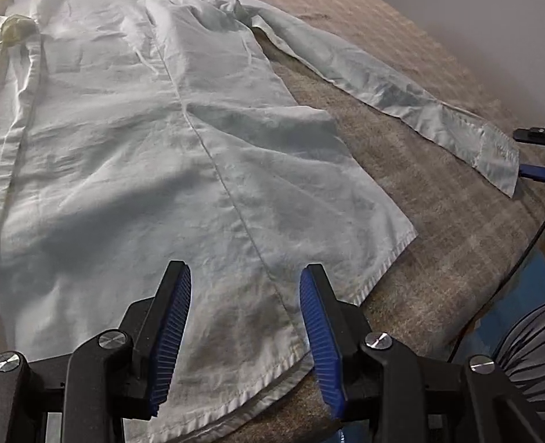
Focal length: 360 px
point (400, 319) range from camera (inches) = 8.4
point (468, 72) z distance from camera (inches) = 21.1
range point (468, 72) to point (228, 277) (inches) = 23.1
